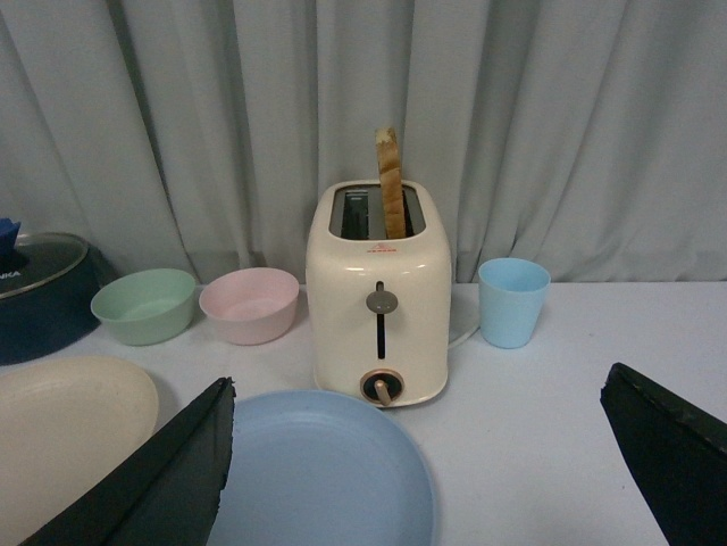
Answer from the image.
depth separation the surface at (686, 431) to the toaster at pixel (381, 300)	28 cm
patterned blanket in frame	No
